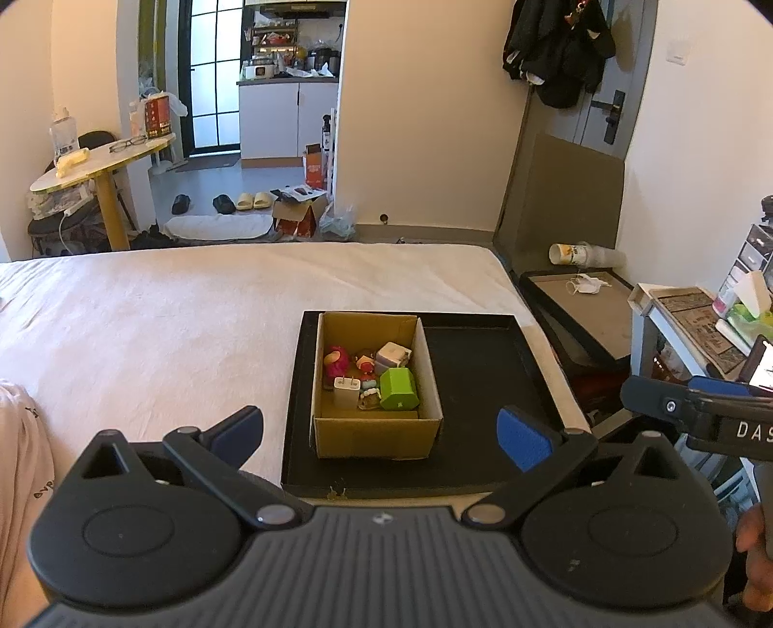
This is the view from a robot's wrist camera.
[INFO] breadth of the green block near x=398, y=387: 4.9 cm
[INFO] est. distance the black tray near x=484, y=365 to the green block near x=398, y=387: 19.9 cm
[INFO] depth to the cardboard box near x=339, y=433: 39.5 cm
